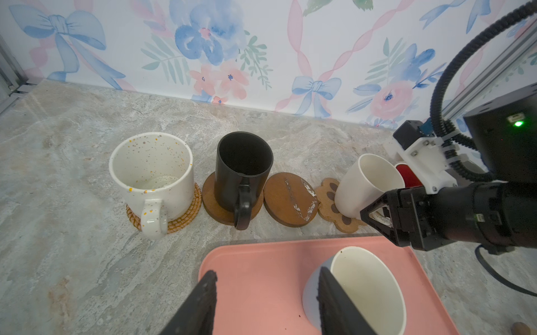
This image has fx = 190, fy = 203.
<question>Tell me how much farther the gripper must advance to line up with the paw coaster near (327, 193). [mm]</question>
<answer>268</answer>
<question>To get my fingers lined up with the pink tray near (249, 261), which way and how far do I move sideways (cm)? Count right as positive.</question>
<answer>-2.3</answer>
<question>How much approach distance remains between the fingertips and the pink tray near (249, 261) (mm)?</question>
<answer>130</answer>
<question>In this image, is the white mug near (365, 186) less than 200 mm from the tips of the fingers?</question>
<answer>No</answer>
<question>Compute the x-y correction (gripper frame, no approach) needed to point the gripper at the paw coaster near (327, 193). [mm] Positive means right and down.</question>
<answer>(132, 129)</answer>
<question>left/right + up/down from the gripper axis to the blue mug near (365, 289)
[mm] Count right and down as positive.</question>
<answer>(124, 139)</answer>
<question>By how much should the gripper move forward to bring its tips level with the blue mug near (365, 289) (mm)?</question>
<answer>82</answer>
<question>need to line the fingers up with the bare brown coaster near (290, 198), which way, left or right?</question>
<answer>right</answer>
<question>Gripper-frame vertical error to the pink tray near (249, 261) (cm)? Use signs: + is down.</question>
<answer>15.1</answer>
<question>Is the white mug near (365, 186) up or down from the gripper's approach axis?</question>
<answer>down</answer>
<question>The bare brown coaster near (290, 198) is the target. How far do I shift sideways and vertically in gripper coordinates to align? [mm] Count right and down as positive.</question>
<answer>(48, 117)</answer>
